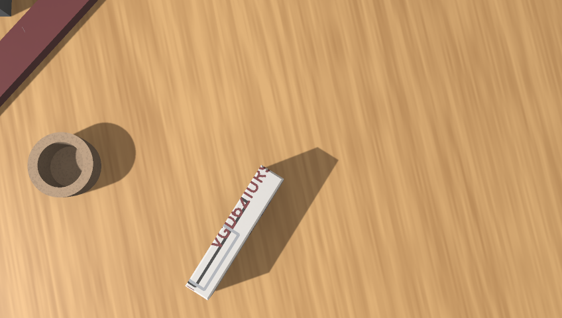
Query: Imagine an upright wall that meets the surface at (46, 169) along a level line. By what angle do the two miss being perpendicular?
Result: 86 deg
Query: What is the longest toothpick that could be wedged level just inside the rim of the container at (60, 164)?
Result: 1 in
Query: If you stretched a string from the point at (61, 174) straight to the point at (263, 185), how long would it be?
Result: 4 in
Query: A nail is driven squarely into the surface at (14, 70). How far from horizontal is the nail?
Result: 90 deg
